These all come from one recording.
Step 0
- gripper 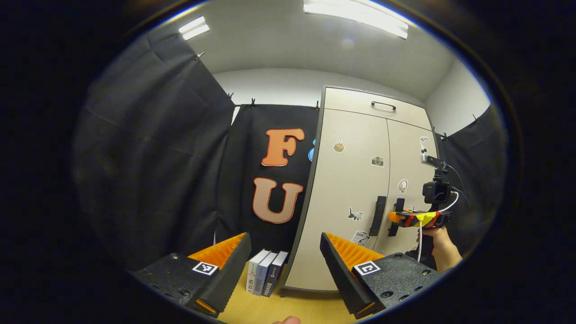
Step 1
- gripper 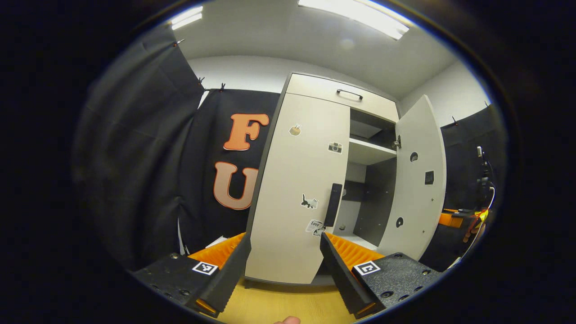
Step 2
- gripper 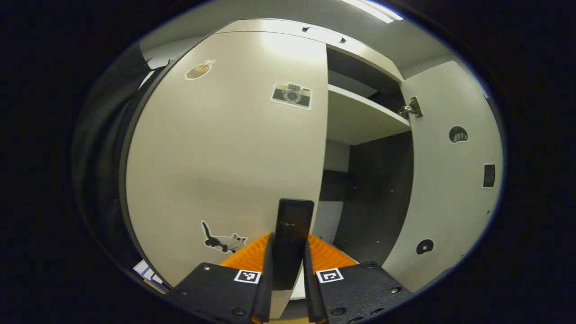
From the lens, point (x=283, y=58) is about seventeen centimetres away.
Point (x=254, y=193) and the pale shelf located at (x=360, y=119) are twenty-eight centimetres apart.
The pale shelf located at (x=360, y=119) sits twenty-seven centimetres from the camera.
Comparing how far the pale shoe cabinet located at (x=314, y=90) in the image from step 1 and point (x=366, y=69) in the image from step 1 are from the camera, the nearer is the pale shoe cabinet located at (x=314, y=90) in the image from step 1.
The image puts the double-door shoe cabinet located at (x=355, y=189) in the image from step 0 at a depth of forty-one centimetres.
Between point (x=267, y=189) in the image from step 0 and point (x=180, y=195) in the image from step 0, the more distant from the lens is point (x=267, y=189) in the image from step 0.
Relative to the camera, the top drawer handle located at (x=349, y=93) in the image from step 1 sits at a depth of fifty centimetres.
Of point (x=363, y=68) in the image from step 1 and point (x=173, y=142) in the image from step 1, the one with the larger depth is point (x=363, y=68) in the image from step 1.
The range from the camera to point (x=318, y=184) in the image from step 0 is forty-three centimetres.
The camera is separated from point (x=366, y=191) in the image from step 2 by thirty-nine centimetres.
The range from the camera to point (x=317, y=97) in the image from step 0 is one hundred seventy-two centimetres.
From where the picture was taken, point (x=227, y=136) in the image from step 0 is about ninety-five centimetres away.
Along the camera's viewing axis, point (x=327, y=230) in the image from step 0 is thirty-nine centimetres out.
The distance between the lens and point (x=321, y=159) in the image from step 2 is seventeen centimetres.
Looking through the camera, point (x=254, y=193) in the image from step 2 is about fourteen centimetres away.
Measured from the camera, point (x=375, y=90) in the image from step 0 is one hundred seventy-two centimetres away.
